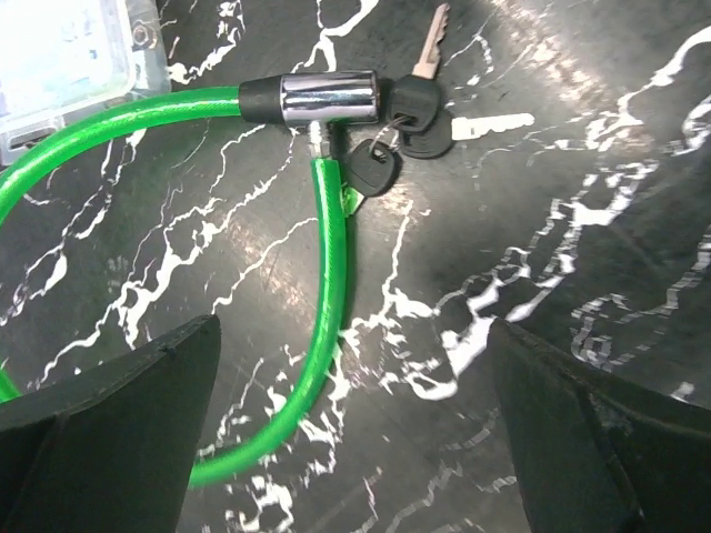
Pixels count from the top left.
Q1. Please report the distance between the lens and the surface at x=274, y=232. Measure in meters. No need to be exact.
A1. Estimated at 0.24 meters.

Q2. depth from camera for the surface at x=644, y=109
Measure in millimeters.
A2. Close to 181 millimeters.

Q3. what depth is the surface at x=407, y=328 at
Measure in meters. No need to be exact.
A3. 0.22 meters, roughly.

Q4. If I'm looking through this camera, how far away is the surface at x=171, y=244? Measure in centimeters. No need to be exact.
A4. The camera is 26 centimeters from the surface at x=171, y=244.

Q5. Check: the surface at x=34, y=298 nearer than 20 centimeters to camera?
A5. No.

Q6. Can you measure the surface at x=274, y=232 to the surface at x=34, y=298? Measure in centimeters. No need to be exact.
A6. The distance is about 17 centimeters.

